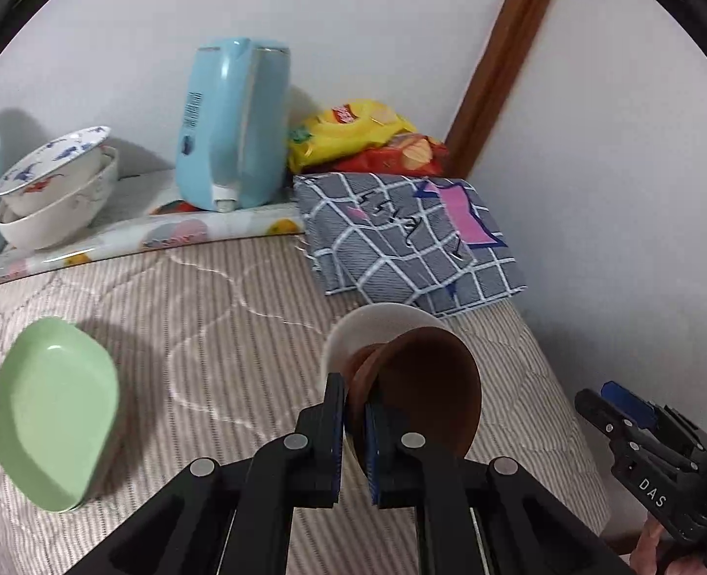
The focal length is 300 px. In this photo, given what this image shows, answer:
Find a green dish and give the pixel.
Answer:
(53,416)

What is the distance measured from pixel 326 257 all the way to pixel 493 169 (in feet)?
1.39

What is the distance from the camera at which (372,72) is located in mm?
401

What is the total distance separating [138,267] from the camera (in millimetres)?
258

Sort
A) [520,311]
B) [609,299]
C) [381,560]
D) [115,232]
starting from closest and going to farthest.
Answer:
[381,560]
[115,232]
[609,299]
[520,311]

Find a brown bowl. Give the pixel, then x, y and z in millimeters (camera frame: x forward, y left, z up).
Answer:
(429,396), at (129, -35, -50)

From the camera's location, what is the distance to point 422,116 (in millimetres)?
499

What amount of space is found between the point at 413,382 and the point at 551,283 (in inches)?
17.22

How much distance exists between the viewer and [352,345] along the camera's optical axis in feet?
0.73

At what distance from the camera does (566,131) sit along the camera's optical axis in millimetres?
349

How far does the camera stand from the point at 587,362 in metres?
0.37

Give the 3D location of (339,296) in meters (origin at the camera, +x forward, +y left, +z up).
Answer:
(0.306, 0.014, -0.009)

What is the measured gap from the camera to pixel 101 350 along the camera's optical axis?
156 millimetres

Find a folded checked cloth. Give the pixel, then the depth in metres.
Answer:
(405, 240), 0.330 metres

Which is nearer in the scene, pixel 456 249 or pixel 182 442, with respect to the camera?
pixel 182 442

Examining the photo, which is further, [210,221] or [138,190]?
[138,190]

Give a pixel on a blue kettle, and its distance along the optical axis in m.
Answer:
(234, 122), 0.212 m

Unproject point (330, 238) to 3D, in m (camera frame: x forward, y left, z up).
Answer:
(0.284, 0.022, 0.047)

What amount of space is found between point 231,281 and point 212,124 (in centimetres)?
15.2

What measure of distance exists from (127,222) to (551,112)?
64.1 cm

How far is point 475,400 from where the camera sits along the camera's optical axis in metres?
0.12
